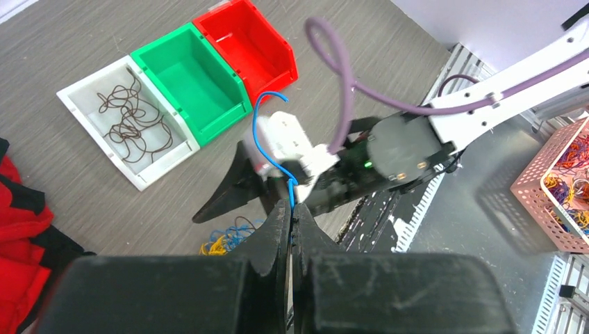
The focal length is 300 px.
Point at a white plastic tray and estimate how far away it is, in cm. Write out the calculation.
Location: (78, 97)
Edge pixels: (92, 74), (171, 169)
Apparent size = sqrt((171 - 92)^2 + (169 - 74)^2) = 124 px
Actual size ≈ 18.7 cm
Distance = focal length * actual size / apparent size = 300 * 18.7 / 124 = 45.2 cm
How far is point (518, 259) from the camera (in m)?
0.68
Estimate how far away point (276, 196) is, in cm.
26.8
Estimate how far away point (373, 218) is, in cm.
61.1
